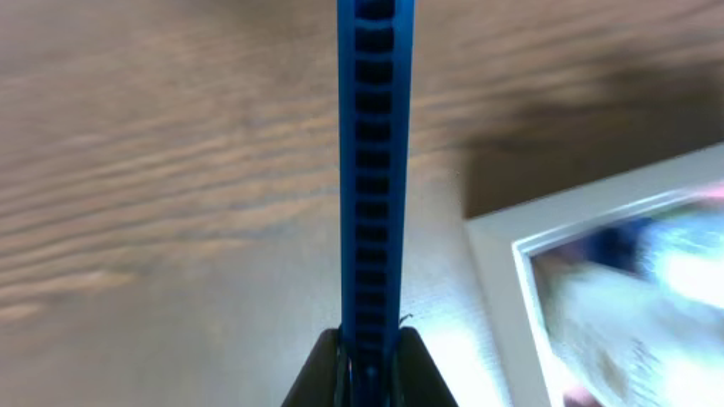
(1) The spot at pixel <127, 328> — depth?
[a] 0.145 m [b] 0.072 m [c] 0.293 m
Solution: c
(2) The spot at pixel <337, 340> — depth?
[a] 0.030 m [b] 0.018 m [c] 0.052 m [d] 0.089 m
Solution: d
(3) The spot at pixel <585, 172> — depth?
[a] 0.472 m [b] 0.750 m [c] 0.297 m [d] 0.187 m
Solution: c
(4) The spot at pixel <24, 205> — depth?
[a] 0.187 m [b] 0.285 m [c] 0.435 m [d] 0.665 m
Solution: b
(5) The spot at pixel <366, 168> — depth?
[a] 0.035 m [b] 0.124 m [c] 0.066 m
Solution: c
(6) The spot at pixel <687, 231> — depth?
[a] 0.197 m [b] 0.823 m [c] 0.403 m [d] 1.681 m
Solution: a
